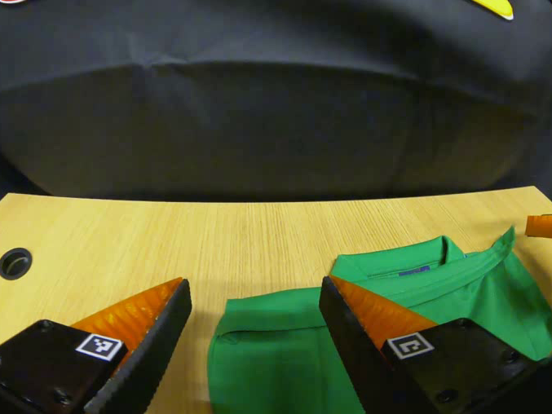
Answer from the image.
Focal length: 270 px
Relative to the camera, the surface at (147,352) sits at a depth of 8 cm.
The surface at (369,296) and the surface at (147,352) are 11 cm apart.
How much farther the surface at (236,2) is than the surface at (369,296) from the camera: 4 cm.
